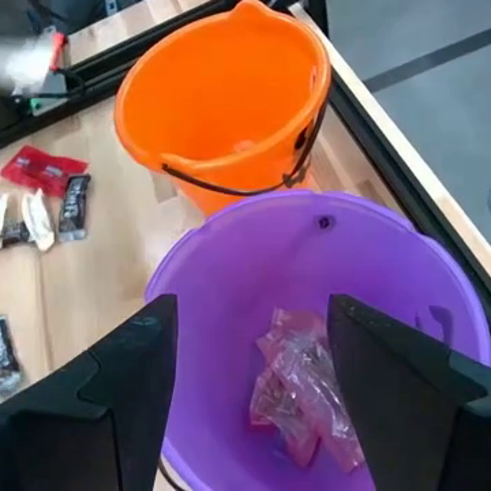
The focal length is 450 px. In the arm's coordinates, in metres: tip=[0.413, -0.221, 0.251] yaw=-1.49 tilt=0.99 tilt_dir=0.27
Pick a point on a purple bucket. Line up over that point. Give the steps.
Purple bucket: pixel (237, 273)
Spot straight below the gripper: (334, 465)
Error right in the picture: about -0.046 m
Error up in the picture: about 0.113 m
Picture right, in the arm's axes = (cos(yaw), sin(yaw)) = (cos(-1.49), sin(-1.49)) = (0.081, -0.997)
Picture up, in the arm's axes = (-sin(yaw), cos(yaw)) = (0.997, 0.081)
Move = error right * picture right + error up * picture up = -0.046 * (0.081, -0.997) + 0.113 * (0.997, 0.081) = (0.109, 0.055) m
Goal = tip + move = (0.413, -0.221) + (0.109, 0.055) = (0.522, -0.166) m
Length of the move = sqrt(0.109^2 + 0.055^2) = 0.122 m
Lined up already (within 0.02 m)? 0.122 >= 0.02, so no
